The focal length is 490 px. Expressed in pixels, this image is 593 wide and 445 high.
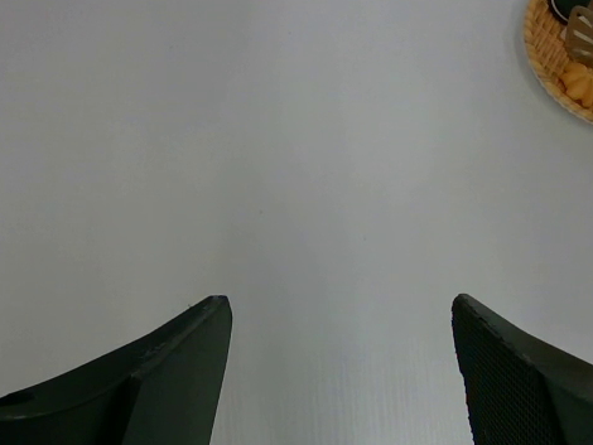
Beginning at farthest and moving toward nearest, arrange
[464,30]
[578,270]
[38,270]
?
[464,30] → [38,270] → [578,270]

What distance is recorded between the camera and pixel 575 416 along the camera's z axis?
0.065m

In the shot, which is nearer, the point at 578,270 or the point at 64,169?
the point at 578,270

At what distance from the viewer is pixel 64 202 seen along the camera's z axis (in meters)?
0.420

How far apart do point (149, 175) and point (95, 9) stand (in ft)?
0.583

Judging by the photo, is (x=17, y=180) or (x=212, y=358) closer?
(x=212, y=358)

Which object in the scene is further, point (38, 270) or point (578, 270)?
point (38, 270)

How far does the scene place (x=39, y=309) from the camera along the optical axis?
1.296 feet

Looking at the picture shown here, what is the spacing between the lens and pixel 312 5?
45.6cm

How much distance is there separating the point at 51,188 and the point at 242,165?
0.160m

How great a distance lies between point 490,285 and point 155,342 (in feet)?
1.050

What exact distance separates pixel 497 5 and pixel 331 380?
1.182ft

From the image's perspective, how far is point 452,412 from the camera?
345mm

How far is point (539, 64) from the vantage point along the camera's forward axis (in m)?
0.398

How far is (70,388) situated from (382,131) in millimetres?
365

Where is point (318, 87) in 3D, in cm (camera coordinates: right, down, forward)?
(2.0, -11.6, 43.0)

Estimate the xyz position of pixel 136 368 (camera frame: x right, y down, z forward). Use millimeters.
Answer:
(-29, 27, 91)

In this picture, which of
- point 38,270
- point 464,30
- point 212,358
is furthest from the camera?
point 464,30

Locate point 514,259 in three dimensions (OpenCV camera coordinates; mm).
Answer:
(171, 29, 373)

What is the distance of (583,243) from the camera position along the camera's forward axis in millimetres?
372

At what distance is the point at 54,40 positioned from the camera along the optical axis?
18.39 inches

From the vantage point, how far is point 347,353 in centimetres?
36.4

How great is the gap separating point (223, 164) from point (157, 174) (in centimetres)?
5.6
